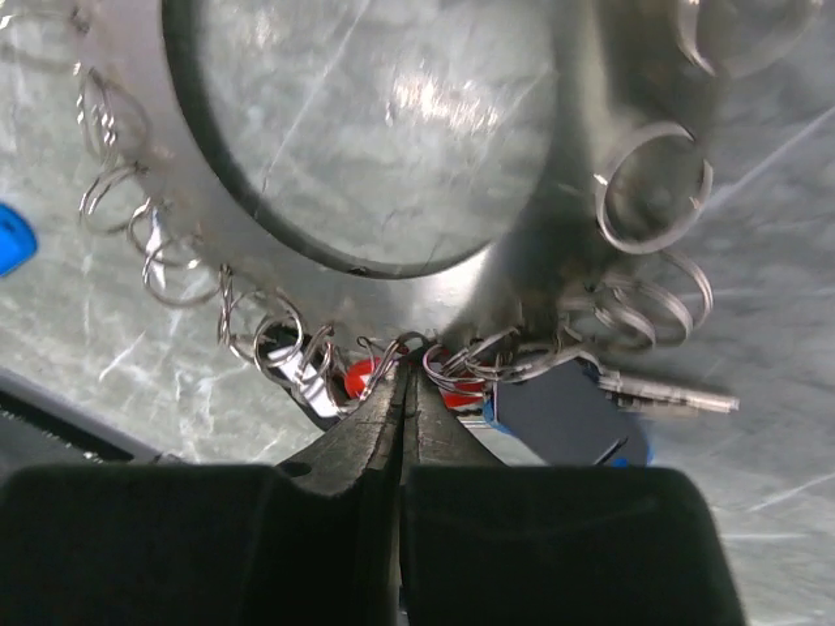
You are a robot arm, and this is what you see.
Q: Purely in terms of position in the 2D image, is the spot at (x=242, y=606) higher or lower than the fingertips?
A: The spot at (x=242, y=606) is lower in the 2D image.
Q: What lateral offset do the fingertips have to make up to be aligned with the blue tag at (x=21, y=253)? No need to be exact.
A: Roughly 14 centimeters to the left.
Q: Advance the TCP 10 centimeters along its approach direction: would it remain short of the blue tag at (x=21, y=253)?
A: no
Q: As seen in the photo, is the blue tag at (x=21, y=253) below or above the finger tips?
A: In the photo, the blue tag at (x=21, y=253) is above the finger tips.
